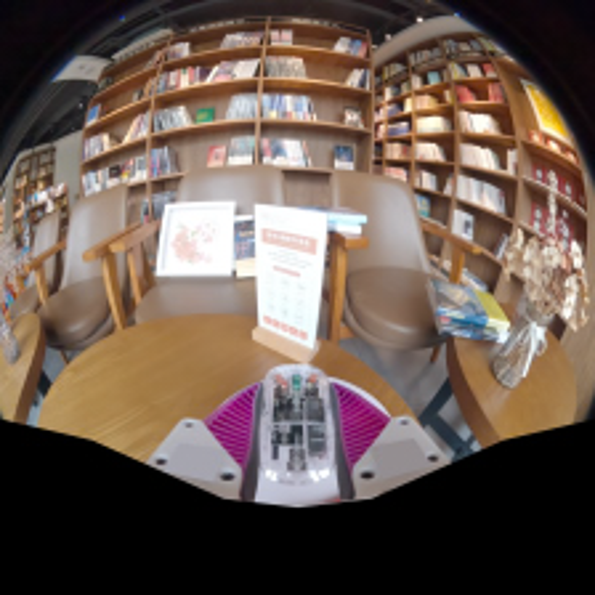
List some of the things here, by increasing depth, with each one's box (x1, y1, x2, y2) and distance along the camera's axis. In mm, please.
1. white menu sign: [255, 205, 327, 348]; 288 mm
2. book: [300, 205, 367, 226]; 612 mm
3. book: [327, 223, 361, 236]; 616 mm
4. brown leather chair: [112, 165, 284, 324]; 655 mm
5. brown leather chair: [329, 173, 481, 351]; 712 mm
6. white framed picture: [157, 202, 236, 276]; 796 mm
7. book: [234, 215, 255, 279]; 818 mm
8. book: [197, 106, 215, 125]; 1332 mm
9. book: [207, 146, 226, 167]; 1580 mm
10. book: [335, 146, 353, 170]; 1628 mm
11. book: [452, 210, 475, 242]; 1797 mm
12. book: [414, 194, 430, 218]; 2503 mm

